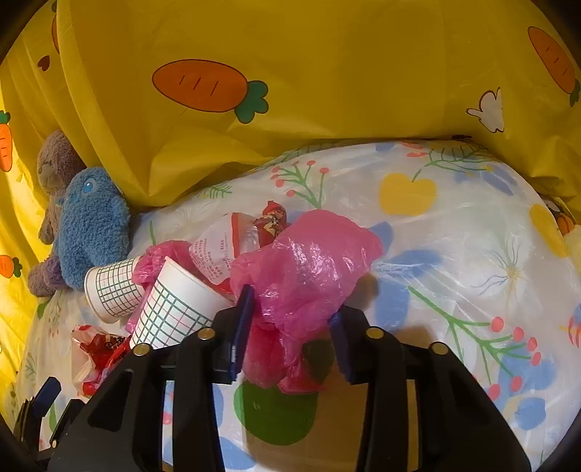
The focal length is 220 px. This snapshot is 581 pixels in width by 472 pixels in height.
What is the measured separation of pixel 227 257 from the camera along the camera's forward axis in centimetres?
16.9

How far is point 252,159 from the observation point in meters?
0.31

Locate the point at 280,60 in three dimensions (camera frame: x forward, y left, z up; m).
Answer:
(0.195, 0.010, 0.200)

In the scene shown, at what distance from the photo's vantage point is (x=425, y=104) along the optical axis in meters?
0.17

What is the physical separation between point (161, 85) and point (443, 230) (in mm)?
366

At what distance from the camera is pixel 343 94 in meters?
0.20

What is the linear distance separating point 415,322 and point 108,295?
0.27m

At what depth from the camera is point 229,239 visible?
0.575 ft

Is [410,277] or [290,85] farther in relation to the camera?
[290,85]

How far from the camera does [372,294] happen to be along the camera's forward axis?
0.15 m

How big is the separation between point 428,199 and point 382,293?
0.10m

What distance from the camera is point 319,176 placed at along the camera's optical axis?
240mm

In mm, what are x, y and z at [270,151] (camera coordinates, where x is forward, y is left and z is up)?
(303, 26, 124)

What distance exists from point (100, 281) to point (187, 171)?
18.0 centimetres

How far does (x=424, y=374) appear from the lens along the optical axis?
0.201ft

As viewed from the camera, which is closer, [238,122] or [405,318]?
[405,318]

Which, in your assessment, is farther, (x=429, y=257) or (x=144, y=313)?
(x=429, y=257)
